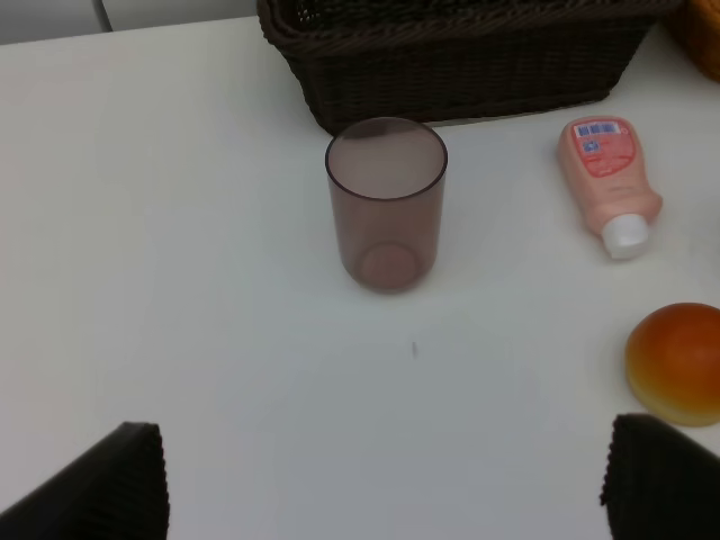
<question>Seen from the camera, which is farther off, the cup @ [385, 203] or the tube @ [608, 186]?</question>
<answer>Checking the cup @ [385, 203] against the tube @ [608, 186], the farther from the camera turns out to be the tube.</answer>
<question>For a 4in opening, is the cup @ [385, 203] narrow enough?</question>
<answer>yes</answer>
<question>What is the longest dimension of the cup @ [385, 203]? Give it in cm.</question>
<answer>The object referred to as the cup @ [385, 203] is roughly 10.8cm long.</answer>
